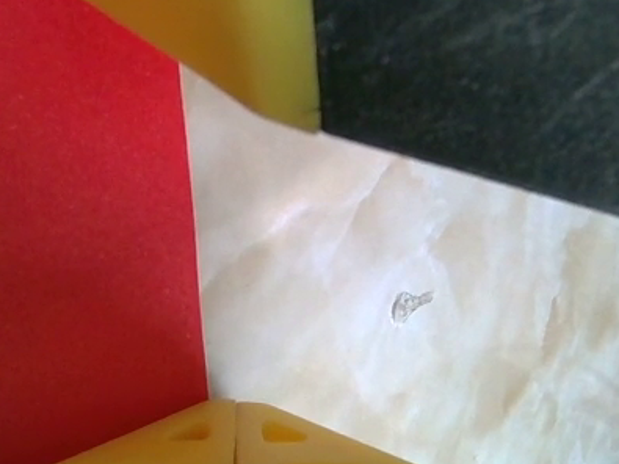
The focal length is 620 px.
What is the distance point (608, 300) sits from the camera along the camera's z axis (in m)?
0.22

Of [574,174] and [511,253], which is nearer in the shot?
[574,174]

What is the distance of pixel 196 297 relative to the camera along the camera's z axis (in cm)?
8.7

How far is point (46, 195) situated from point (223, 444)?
3.7 centimetres

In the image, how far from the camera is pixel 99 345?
0.251 feet

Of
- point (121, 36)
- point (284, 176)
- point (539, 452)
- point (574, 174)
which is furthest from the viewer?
point (539, 452)

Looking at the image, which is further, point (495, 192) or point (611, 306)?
point (611, 306)

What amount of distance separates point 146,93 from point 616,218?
17.7 centimetres

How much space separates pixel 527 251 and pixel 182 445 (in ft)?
0.38

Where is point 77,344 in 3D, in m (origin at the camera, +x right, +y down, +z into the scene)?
(-0.029, 0.014, 0.074)

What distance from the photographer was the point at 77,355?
0.07 meters

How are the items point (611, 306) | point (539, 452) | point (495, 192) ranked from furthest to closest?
point (611, 306)
point (539, 452)
point (495, 192)

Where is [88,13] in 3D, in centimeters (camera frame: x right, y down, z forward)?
(-2.5, -2.5, 6.6)

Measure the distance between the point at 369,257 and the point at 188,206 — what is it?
0.04m

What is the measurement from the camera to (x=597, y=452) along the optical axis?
23.9 centimetres

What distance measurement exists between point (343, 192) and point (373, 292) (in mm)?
23

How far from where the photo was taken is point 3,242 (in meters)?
0.07

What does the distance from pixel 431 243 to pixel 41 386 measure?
0.08m

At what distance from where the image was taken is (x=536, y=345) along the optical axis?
17.9 cm

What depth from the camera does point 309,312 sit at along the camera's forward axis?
0.11 meters

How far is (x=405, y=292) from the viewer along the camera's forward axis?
4.96 inches

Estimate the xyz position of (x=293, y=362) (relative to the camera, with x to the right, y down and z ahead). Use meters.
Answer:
(-0.003, 0.022, 0.105)

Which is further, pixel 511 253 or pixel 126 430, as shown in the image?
pixel 511 253
